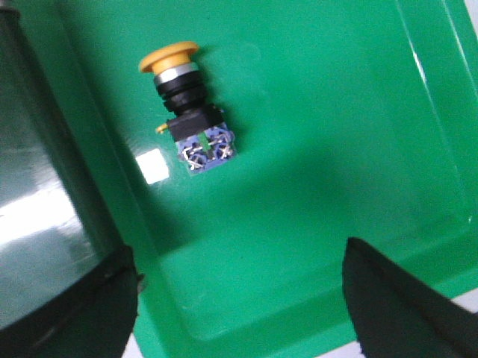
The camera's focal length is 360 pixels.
Work out how much the end effector should move sideways and vertically to point at the bright green tray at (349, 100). right 7.7 centimetres and up 2.7 centimetres
The bright green tray — how far ahead of the fingertips along the approach axis? 16.0 centimetres
